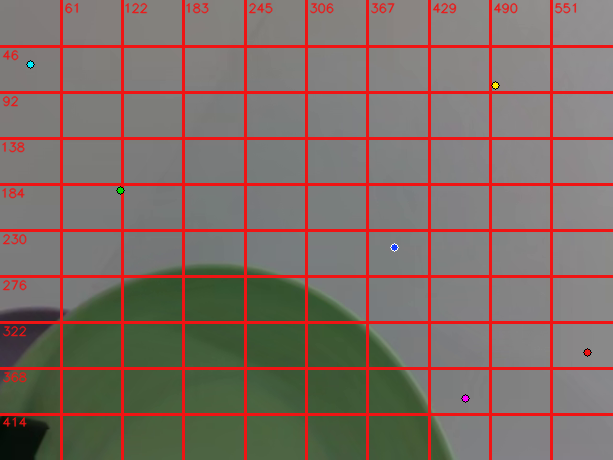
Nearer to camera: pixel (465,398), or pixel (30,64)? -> Pixel (465,398).
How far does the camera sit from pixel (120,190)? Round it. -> Approx. 22 inches.
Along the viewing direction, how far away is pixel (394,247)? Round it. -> Approx. 21 inches.
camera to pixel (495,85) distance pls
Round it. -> Approx. 22 inches.
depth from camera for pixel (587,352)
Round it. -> Approx. 19 inches.
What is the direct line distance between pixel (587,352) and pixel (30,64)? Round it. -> Approx. 23 inches.
